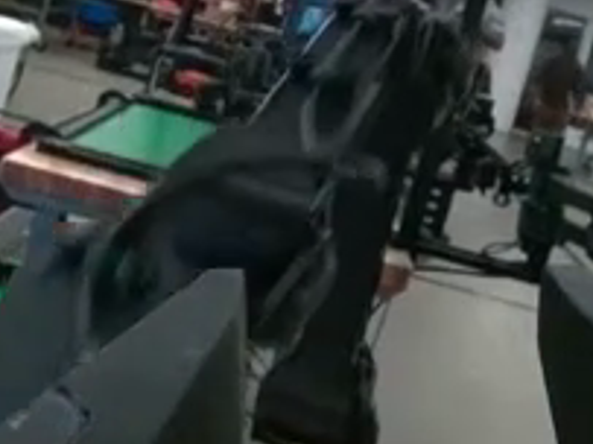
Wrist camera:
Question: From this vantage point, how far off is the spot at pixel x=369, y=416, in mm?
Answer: 704 mm.

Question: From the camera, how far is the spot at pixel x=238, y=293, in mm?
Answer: 101 mm.

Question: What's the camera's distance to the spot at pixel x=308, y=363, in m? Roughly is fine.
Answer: 0.67 m.

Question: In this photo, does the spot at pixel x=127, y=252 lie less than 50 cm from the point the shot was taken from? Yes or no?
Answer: Yes.

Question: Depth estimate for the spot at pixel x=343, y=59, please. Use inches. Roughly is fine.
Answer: 19 in.

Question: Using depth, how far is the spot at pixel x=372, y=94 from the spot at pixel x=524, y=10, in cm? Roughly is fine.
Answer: 504 cm.

